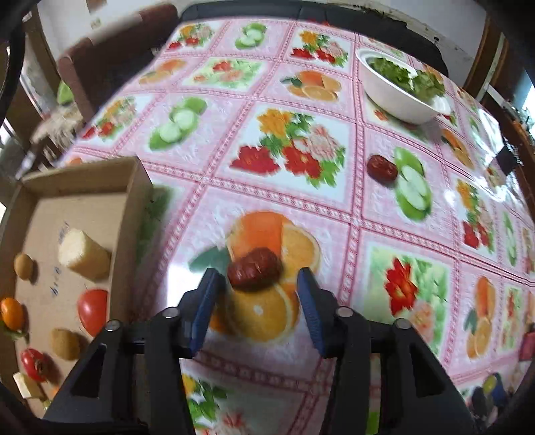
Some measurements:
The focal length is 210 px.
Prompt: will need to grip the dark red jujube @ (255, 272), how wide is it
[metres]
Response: 0.03 metres.

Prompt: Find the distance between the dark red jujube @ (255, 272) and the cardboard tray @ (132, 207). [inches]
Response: 4 inches.

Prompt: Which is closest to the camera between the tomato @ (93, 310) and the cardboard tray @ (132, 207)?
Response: The tomato.

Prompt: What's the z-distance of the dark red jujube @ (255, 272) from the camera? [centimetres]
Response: 11 centimetres.

